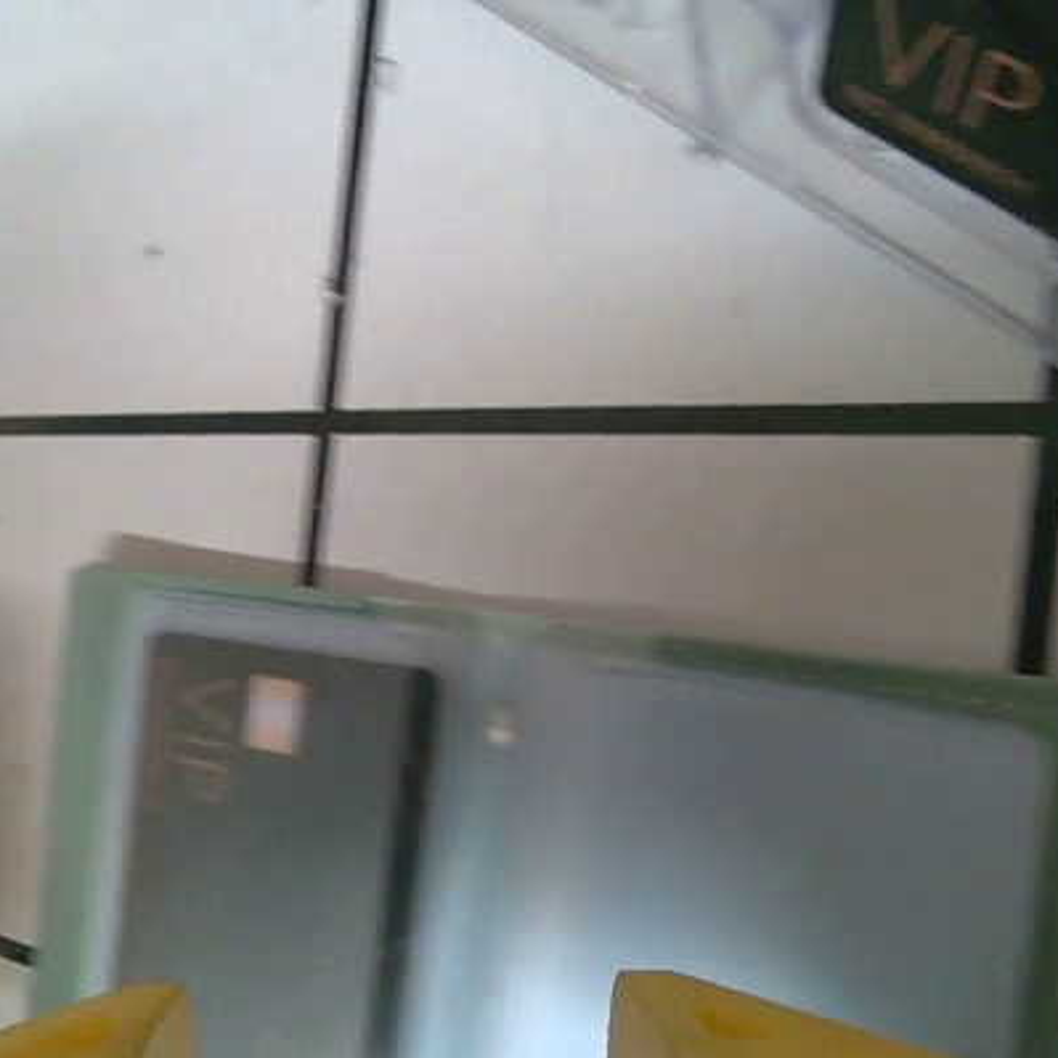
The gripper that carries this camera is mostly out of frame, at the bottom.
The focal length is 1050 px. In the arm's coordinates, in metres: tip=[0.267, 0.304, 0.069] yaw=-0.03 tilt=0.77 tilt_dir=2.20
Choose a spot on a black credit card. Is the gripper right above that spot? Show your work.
Black credit card: pixel (285, 757)
Where the gripper would land: (608, 943)
Error right in the image ≈ -0.046 m
Error up in the image ≈ 0.027 m
Image right, in the arm's axes = (cos(yaw), sin(yaw)) = (cos(-0.03), sin(-0.03)) = (1.000, -0.030)
Image up, in the arm's axes = (-sin(yaw), cos(yaw)) = (0.030, 1.000)
Move = error right × image right + error up × image up = -0.046 × (1.000, -0.030) + 0.027 × (0.030, 1.000) = (-0.045, 0.028) m
Target = tip + move = (0.267, 0.304) + (-0.045, 0.028) = (0.222, 0.332) m
Length of the move = √((-0.045)² + 0.028²) = 0.053 m
Lined up (within 0.02 m)? 0.053 ≥ 0.02, so no
